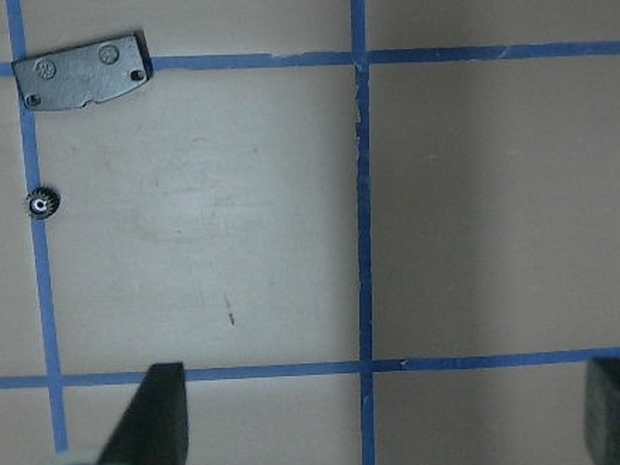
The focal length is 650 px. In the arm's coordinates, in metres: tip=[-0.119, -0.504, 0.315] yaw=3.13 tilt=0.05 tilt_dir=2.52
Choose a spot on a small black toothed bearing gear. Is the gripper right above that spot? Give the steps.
Small black toothed bearing gear: at (42, 200)
Going straight down, the gripper lands at: (333, 156)
Gap right in the image: about -0.211 m
Gap up in the image: about -0.025 m
Image right, in the arm's axes = (cos(yaw), sin(yaw)) = (cos(3.13), sin(3.13)) = (-1.000, 0.012)
Image up, in the arm's axes = (-sin(yaw), cos(yaw)) = (-0.012, -1.000)
Move = gap right * image right + gap up * image up = -0.211 * (-1.000, 0.012) + (-0.025) * (-0.012, -1.000) = (0.211, 0.022) m
Target = tip + move = (-0.119, -0.504) + (0.211, 0.022) = (0.092, -0.482) m
Distance to move = sqrt(0.211^2 + 0.022^2) = 0.212 m
Lined up (within 0.02 m)? 0.212 >= 0.02, so no
